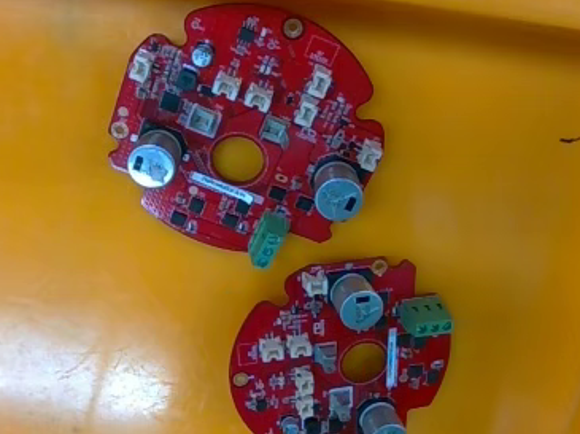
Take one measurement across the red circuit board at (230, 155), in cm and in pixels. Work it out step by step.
True size ≈ 8.8 cm
Edges: (191, 236), (299, 19)
Apparent size = sqrt((299 - 191)^2 + (236 - 19)^2) = 242 px
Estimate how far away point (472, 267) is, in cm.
24.7
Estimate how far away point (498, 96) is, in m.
0.222
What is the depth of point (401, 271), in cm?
24.1
